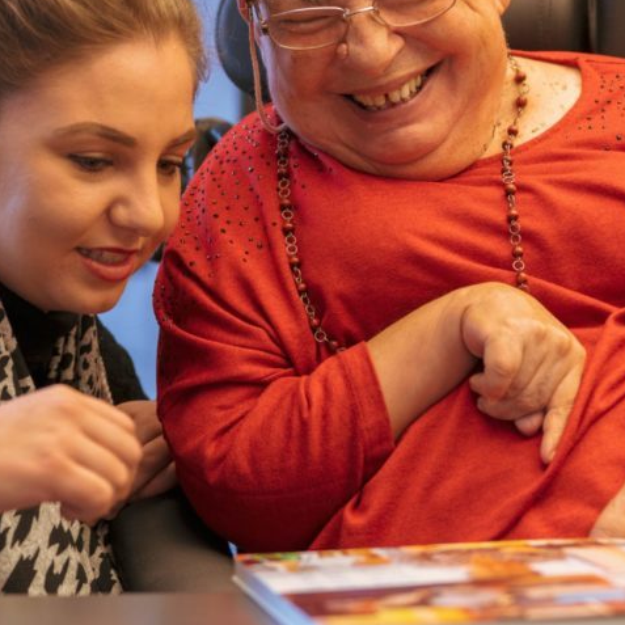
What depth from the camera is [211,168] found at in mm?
1530

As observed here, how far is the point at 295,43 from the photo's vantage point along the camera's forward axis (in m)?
1.41

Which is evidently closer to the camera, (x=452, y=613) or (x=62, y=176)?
(x=452, y=613)

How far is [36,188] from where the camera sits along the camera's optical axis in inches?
49.2

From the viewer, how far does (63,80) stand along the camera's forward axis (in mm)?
1249

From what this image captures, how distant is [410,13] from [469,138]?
0.44ft

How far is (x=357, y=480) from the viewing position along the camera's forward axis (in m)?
1.32

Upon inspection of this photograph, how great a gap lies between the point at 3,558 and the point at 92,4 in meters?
0.44

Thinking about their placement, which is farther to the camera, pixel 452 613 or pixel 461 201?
pixel 461 201

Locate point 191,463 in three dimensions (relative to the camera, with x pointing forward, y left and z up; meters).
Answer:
(1.35, 0.10, -0.13)

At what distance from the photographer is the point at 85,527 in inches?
52.4

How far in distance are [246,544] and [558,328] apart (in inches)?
12.5

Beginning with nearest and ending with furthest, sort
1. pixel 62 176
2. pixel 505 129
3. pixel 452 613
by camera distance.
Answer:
pixel 452 613, pixel 62 176, pixel 505 129

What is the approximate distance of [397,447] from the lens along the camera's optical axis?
1.33 metres

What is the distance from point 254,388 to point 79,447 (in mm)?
467

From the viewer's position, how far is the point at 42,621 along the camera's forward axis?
87 cm

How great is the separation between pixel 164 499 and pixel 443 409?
286 millimetres

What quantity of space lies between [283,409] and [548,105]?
434 millimetres

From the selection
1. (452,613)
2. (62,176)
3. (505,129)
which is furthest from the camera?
(505,129)

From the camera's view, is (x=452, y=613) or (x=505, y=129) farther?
(x=505, y=129)

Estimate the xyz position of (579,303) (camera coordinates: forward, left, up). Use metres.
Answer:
(1.41, -0.23, 0.01)

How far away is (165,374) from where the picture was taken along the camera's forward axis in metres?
1.43

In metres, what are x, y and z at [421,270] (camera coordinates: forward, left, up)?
(1.40, -0.09, 0.04)
